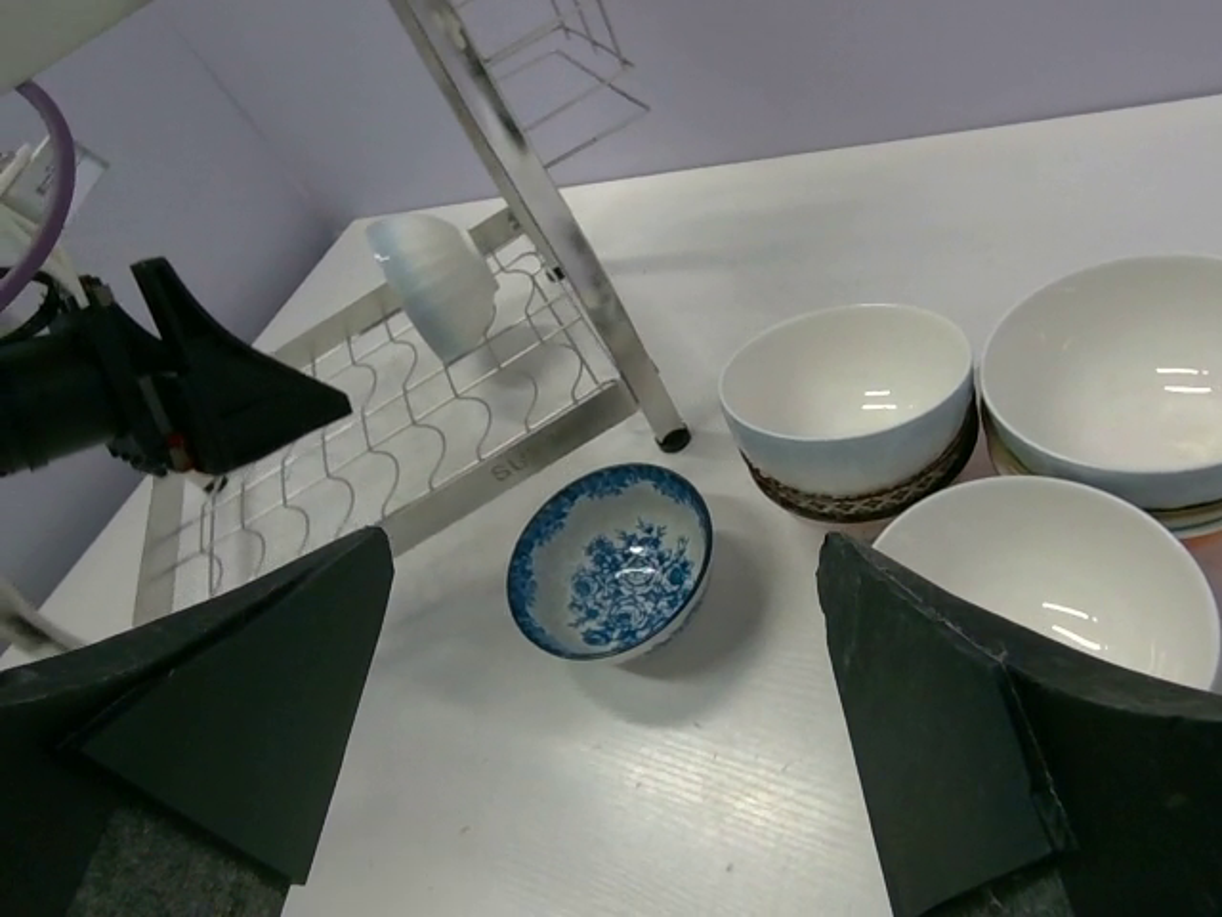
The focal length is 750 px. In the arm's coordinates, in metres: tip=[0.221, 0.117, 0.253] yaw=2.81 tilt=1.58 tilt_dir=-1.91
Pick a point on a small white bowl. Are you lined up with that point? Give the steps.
Small white bowl: pixel (1100, 371)
Going straight down, the gripper lands at: (848, 840)
Offset right in the image ≈ 0.156 m
Offset up in the image ≈ 0.164 m
Image right, in the arm's axes = (cos(yaw), sin(yaw)) = (cos(2.81), sin(2.81)) = (-0.946, 0.326)
Image up, in the arm's axes = (-sin(yaw), cos(yaw)) = (-0.326, -0.946)
Move = offset right · image right + offset up · image up = 0.156 · (-0.946, 0.326) + 0.164 · (-0.326, -0.946) = (-0.201, -0.104) m
Goal = tip + move = (0.221, 0.117) + (-0.201, -0.104) = (0.020, 0.013) m
Distance to move = √((-0.201)² + (-0.104)²) = 0.226 m
Lined up (within 0.02 m)? 0.226 ≥ 0.02, so no
